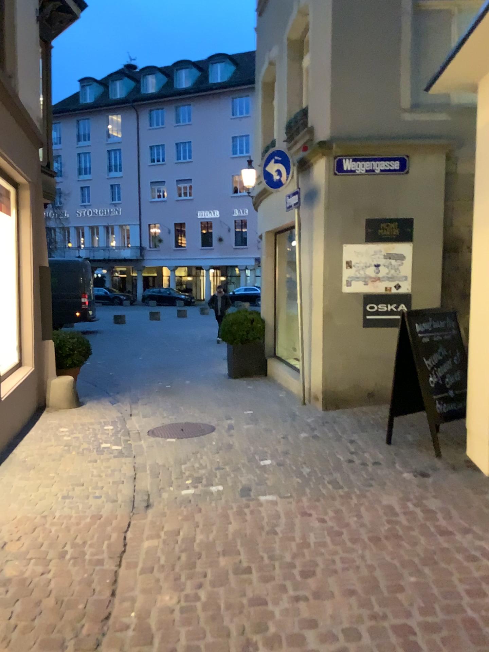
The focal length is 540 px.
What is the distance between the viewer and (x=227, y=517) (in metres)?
3.42

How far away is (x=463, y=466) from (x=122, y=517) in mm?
2641

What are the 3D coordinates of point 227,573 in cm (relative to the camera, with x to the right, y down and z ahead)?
(-8, 127, 269)

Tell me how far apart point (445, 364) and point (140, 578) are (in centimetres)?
328

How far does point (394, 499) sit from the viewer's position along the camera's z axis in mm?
3609

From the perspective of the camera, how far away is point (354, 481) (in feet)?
13.0

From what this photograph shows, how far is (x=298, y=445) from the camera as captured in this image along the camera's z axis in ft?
15.8

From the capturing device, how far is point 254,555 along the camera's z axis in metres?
2.88

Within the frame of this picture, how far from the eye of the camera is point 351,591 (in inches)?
97.6

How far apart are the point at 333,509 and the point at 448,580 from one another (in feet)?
3.28

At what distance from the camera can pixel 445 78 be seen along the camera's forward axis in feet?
13.6

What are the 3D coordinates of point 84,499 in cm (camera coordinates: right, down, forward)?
(-112, 126, 377)

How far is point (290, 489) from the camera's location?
12.7 ft

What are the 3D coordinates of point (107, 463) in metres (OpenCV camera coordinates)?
(-1.15, 1.22, 4.54)

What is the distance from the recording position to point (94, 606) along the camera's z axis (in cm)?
244
